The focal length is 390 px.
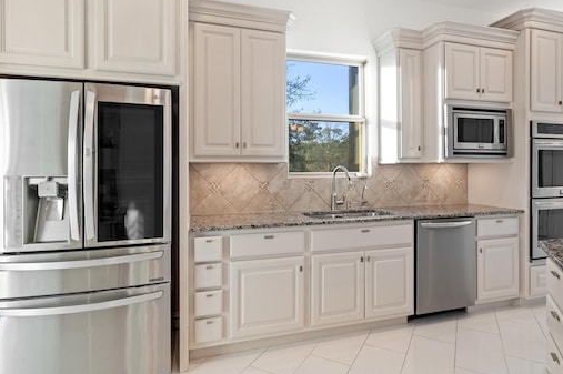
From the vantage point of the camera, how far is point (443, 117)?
11.0 ft

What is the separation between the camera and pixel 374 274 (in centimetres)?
302

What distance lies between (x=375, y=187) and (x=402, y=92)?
93 centimetres

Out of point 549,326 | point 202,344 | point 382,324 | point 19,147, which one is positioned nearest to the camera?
point 549,326

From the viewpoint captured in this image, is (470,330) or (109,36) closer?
(109,36)

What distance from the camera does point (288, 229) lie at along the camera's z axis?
279 centimetres

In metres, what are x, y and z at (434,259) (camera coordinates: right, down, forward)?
(1.26, 0.59, 3.18)

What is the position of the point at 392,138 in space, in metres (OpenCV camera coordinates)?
(1.04, -0.46, 3.56)

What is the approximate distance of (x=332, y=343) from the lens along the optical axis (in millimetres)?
2902

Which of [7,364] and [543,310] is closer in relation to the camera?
[7,364]

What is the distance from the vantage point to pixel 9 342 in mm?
2136

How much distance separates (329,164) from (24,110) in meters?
2.43

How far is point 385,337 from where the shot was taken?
2.97 meters

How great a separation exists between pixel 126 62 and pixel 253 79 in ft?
3.18

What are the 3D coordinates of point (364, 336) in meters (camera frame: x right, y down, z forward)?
(0.64, 1.15, 3.01)

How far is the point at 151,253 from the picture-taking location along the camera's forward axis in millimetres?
2350

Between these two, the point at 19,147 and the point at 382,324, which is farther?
the point at 382,324

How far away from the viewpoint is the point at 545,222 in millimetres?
3490

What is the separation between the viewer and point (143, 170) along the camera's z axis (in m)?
2.31

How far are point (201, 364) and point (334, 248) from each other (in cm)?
120

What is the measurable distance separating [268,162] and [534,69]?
2.59 m

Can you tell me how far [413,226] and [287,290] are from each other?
116 cm

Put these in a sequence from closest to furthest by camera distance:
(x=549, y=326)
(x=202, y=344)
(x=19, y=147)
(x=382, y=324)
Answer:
(x=549, y=326)
(x=19, y=147)
(x=202, y=344)
(x=382, y=324)
